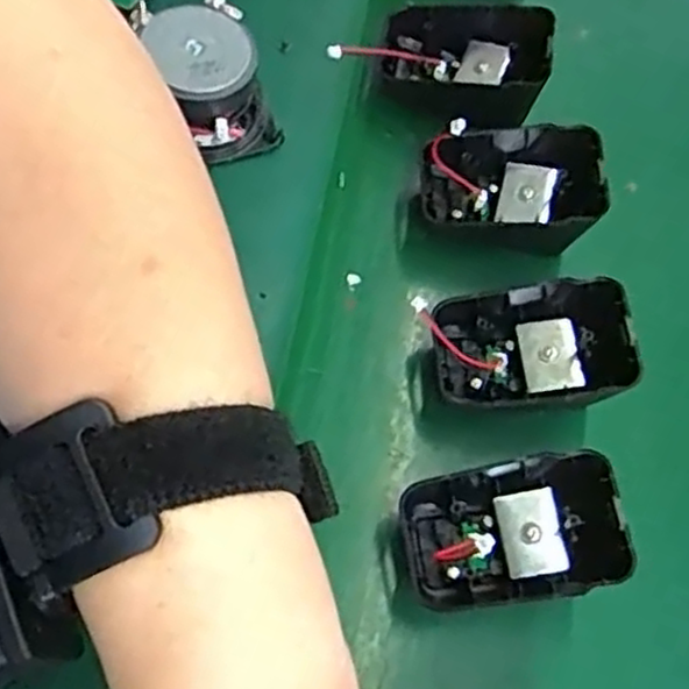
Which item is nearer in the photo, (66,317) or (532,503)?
(66,317)

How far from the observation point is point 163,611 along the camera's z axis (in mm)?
177

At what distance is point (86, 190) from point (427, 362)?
0.167m

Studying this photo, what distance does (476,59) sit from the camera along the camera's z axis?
1.230 feet

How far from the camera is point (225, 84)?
314mm

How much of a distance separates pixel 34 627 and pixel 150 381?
7.3cm

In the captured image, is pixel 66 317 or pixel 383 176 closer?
pixel 66 317

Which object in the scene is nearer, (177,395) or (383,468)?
(177,395)

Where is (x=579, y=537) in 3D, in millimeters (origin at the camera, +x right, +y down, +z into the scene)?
(75, 62, 269)

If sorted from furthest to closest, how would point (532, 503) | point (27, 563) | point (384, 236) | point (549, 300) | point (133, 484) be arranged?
point (384, 236) > point (549, 300) > point (532, 503) > point (27, 563) > point (133, 484)

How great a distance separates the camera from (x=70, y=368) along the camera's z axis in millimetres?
186

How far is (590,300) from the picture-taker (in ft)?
1.007

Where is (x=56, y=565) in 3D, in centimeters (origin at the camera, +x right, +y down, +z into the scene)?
(-6.1, 4.7, 18.2)

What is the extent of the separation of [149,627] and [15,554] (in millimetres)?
49

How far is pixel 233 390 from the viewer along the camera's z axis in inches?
7.68

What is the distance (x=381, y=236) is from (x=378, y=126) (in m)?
0.051

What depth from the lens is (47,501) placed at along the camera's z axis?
0.180 metres

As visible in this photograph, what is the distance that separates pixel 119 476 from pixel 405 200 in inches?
8.12

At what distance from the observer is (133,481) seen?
178 millimetres

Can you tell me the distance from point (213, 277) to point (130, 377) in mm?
33

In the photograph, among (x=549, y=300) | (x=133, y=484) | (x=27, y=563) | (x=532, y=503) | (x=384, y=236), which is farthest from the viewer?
(x=384, y=236)

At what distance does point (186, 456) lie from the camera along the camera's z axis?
0.601ft

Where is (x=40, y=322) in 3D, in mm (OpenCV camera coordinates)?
(-65, -5, 187)
